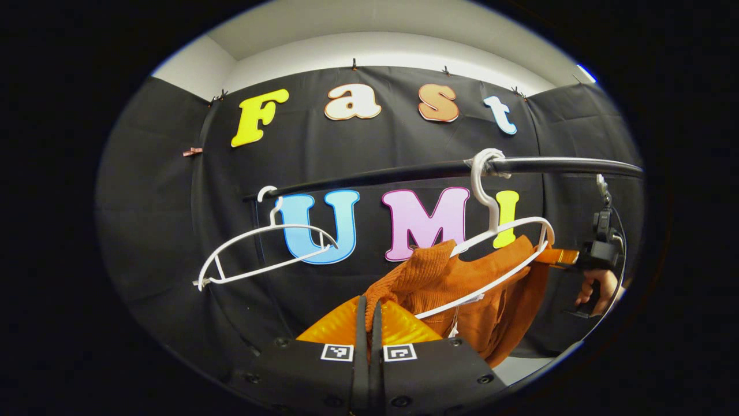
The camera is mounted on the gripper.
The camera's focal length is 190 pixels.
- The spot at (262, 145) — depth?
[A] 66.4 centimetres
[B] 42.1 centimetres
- [A] 66.4 centimetres
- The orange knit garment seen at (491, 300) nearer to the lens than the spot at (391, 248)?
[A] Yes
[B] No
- [A] Yes
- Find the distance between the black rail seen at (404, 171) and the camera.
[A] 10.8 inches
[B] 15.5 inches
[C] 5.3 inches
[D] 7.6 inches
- [D] 7.6 inches
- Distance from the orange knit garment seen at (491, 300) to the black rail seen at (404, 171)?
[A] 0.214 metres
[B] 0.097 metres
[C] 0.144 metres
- [A] 0.214 metres
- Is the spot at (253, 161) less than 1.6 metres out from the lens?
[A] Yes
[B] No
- [A] Yes
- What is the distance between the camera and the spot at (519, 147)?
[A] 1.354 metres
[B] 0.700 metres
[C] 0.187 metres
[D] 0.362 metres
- [B] 0.700 metres
